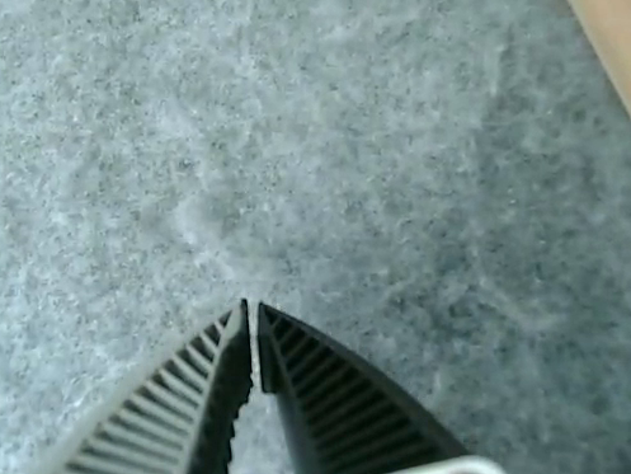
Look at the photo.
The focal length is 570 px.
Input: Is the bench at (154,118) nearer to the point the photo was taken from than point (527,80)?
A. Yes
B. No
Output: B
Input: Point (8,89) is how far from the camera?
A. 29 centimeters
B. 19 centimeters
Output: B
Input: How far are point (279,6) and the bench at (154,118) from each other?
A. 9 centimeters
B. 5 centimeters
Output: B
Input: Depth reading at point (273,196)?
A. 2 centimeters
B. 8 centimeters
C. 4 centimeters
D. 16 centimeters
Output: D
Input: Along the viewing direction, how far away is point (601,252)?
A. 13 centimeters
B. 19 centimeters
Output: A
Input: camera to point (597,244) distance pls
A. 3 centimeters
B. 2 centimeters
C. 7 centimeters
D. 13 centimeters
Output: D
